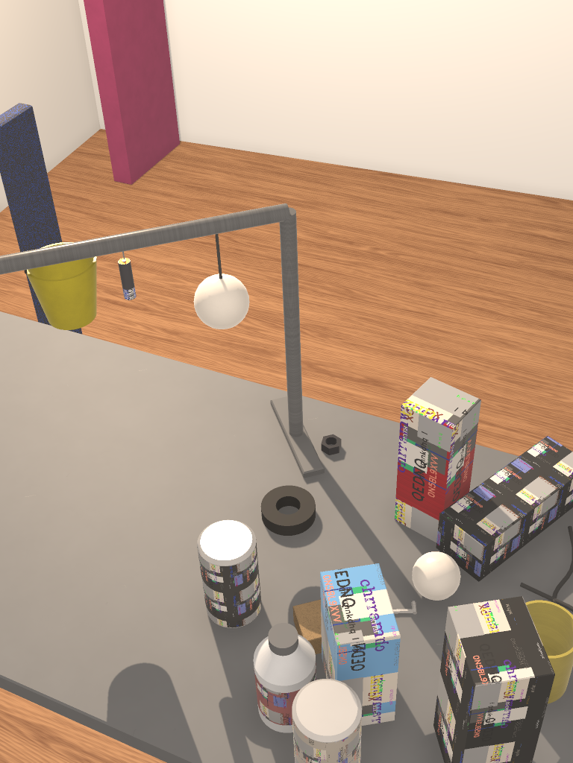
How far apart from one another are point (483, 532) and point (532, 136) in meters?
2.67

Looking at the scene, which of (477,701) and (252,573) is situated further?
(252,573)

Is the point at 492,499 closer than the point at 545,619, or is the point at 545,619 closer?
the point at 545,619

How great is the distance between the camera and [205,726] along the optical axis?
1013 mm

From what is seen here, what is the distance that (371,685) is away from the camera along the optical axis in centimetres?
95.8

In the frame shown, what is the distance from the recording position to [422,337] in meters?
2.96

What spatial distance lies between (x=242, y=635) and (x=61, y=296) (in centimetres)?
44.0

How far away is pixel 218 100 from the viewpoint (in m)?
3.87

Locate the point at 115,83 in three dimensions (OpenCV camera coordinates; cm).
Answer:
(-63.4, -110.7, 350.7)

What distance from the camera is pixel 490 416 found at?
2671 mm

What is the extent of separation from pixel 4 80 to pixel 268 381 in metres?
1.64

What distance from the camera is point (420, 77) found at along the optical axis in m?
3.49

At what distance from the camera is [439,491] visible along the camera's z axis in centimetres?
113.5

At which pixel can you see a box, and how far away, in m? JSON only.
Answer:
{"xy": [508, 509], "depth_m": 1.145}

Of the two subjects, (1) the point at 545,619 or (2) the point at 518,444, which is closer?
(1) the point at 545,619

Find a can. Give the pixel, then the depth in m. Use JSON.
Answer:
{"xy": [230, 573], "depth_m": 1.038}

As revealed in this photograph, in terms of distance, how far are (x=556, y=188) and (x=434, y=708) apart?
9.492 ft

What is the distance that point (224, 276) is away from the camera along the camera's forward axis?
1147mm

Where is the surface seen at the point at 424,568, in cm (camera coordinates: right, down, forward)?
(16.0, 21.8, 110.0)
